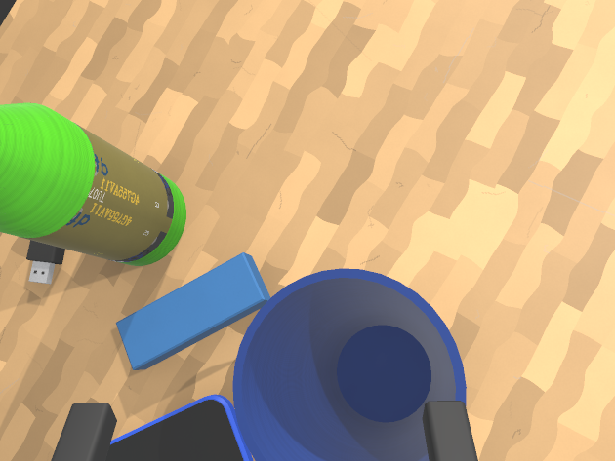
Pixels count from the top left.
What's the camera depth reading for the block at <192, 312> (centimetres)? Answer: Depth: 28.6 cm.
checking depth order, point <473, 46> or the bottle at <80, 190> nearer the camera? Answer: The bottle at <80, 190> is closer to the camera.
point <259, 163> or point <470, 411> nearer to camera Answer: Point <470, 411>, I think.
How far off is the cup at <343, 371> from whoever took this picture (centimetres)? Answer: Approximately 27.1 cm.
